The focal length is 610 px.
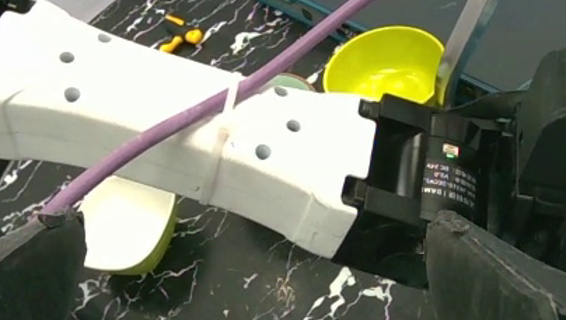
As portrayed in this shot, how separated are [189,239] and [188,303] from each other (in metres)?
0.068

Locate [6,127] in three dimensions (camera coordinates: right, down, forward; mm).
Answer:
(-122, -15, 266)

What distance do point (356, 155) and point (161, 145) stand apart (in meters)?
0.085

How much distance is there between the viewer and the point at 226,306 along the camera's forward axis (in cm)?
53.7

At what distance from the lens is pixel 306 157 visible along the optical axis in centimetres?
26.3

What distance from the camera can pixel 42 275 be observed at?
122 millimetres

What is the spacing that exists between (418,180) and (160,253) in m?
0.348

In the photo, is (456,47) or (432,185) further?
(456,47)

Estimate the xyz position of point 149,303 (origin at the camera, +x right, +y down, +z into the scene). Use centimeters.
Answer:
(-12.3, 13.2, 56.0)

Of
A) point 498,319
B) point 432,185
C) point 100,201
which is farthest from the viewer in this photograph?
point 100,201

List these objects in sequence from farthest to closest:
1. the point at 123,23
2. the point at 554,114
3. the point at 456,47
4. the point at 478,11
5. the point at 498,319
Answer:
the point at 123,23 > the point at 456,47 > the point at 478,11 > the point at 554,114 > the point at 498,319

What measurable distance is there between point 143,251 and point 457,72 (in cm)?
32.0

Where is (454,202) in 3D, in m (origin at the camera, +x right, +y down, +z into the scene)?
(0.074, 0.018, 0.261)

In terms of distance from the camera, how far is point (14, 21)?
0.270m

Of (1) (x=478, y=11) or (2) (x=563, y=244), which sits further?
(1) (x=478, y=11)

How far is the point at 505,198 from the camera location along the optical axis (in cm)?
26.3

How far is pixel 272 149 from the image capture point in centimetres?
26.2

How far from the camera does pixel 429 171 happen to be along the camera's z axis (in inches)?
10.50

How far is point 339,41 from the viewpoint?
0.700 meters

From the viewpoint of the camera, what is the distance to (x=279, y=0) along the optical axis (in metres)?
0.750

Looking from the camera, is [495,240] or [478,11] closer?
[495,240]

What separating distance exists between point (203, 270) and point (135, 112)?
330 mm

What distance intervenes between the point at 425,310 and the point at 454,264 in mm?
381
